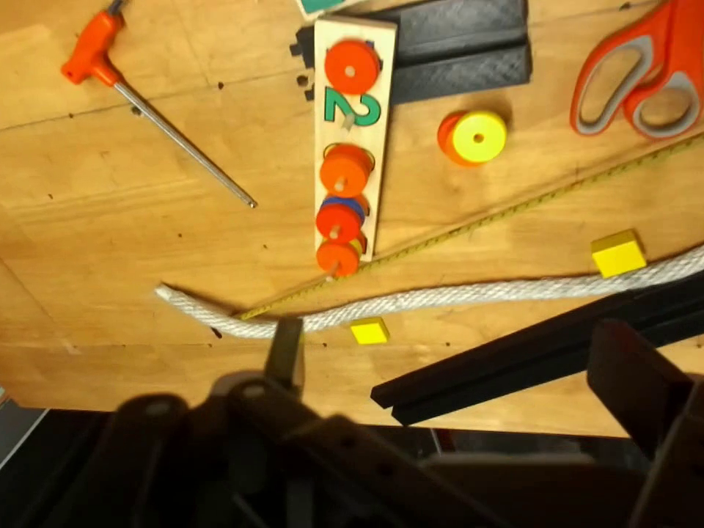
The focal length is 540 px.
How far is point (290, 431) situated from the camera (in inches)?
3.83

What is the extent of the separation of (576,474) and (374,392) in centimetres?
54.9

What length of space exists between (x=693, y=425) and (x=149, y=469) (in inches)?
3.75

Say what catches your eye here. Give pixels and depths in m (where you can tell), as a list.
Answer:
- long black strip (500, 367): 0.542 m
- white rope (449, 297)
- yellow disc (478, 136): 0.383 m
- red-orange disc (353, 67): 0.356 m
- orange disc (346, 169): 0.400 m
- table (96, 219): 0.564 m

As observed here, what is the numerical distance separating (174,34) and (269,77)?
0.257ft

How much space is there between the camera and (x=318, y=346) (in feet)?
2.009

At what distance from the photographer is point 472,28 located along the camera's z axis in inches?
13.77

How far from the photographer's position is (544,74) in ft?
1.205

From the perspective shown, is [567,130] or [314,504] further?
[567,130]

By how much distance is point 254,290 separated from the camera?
1.887 ft

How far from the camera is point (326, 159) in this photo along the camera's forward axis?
1.324 ft

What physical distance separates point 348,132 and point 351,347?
277mm

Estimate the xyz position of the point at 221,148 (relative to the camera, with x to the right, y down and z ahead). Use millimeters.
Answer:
(-114, -101, 469)

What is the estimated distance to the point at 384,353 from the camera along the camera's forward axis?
0.593 meters

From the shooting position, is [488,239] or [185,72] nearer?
[185,72]

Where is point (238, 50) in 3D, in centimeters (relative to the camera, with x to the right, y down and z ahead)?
(-8.6, -16.2, 40.8)

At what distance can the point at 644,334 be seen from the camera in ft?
1.545

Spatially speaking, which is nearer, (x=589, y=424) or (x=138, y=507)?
(x=138, y=507)
